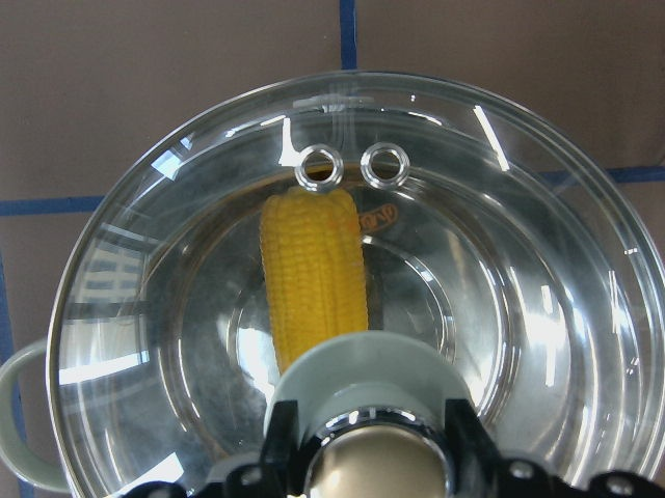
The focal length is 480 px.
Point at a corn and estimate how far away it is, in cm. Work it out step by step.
Position in the image: (310, 230)
Edges: (266, 282), (364, 269)
Span in pixels = √((364 - 266)² + (282 - 269)²) = 99 px
True span ≈ 4.8 cm
Depth = focal length × true span / span in pixels = 480 × 4.8 / 99 = 23.3 cm
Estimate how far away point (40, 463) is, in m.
0.213
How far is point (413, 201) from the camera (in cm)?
25.1
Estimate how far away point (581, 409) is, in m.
0.219
